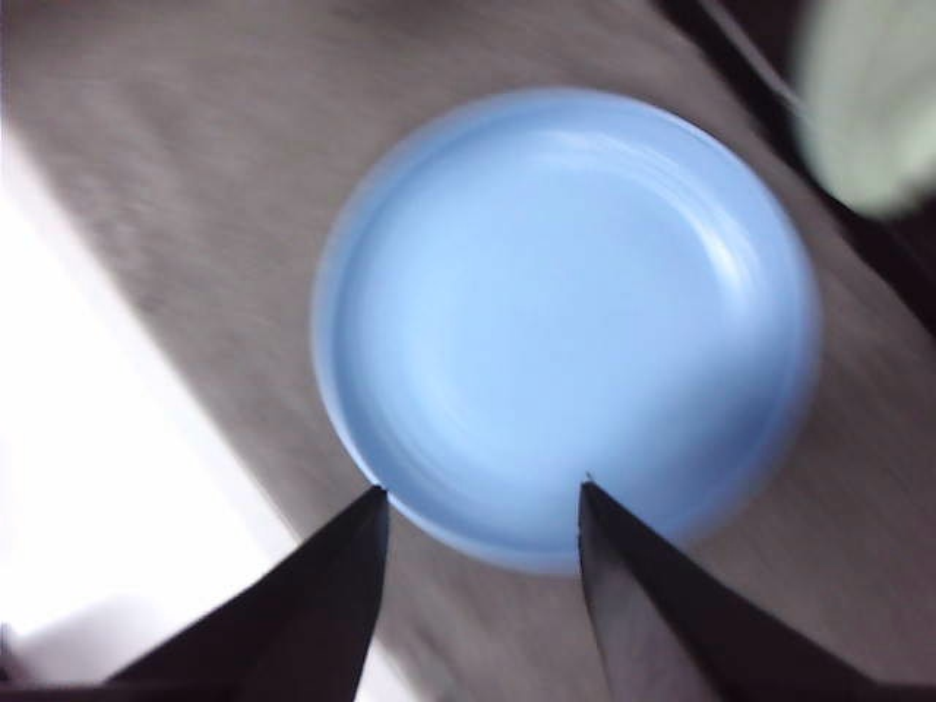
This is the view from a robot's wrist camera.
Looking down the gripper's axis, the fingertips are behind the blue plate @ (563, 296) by 176 millimeters.
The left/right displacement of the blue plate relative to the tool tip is 37 millimeters to the right.
